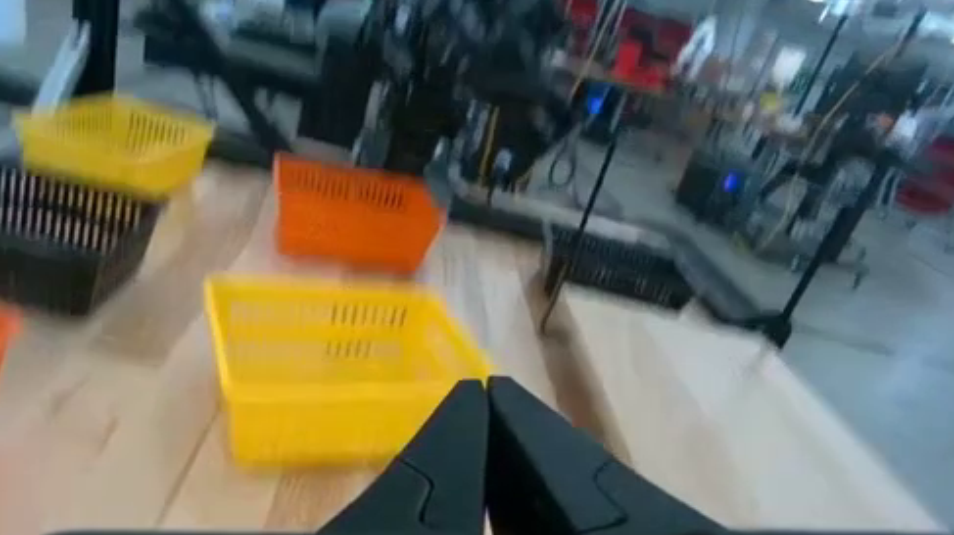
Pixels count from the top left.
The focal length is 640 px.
Query: Do you know how wide the orange basket at [361, 214] is?
A: 6.8 cm
B: 30.9 cm
C: 14.5 cm
D: 3.2 cm
Result: C: 14.5 cm
Query: The black basket at [51, 263] is how far from the yellow basket at [343, 359]?
A: 61.8 cm
B: 41.8 cm
C: 19.2 cm
D: 28.3 cm
Result: C: 19.2 cm
Query: Which one is more in the foreground, the black basket at [51, 263] or the orange basket at [361, 214]?
A: the black basket
B: the orange basket
Result: A: the black basket
